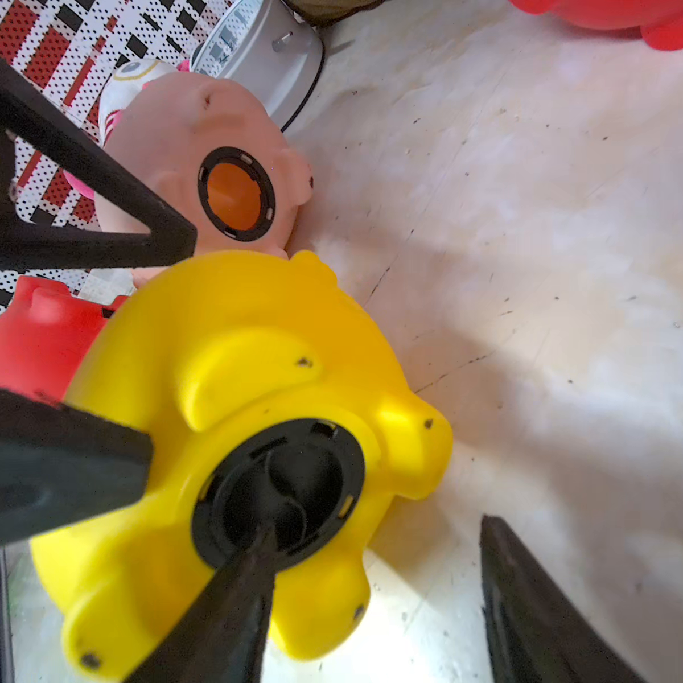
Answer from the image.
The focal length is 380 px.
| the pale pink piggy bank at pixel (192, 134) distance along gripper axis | 13 cm |
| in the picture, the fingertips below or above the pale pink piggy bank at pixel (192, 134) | below |
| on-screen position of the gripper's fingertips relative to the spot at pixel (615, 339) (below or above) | below |
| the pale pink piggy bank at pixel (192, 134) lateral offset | 8 cm left |
